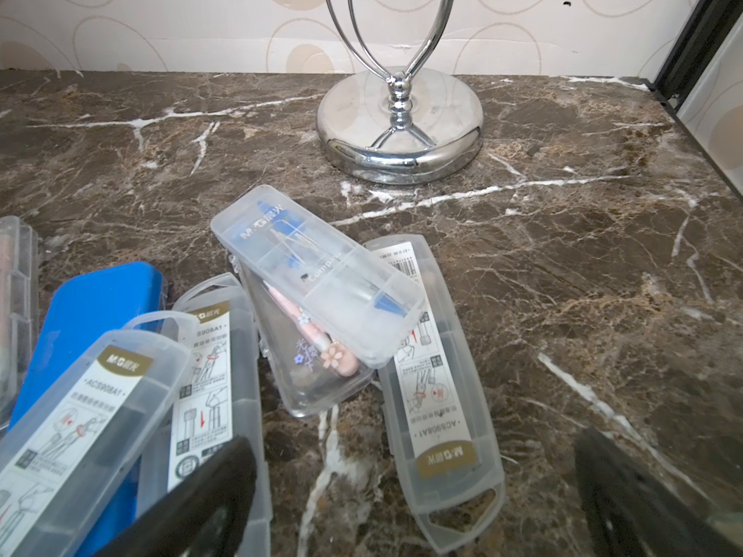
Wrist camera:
<question>whats the distance gripper tips -> the chrome hook stand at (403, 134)
Answer in mm.</question>
<answer>Approx. 216 mm.</answer>
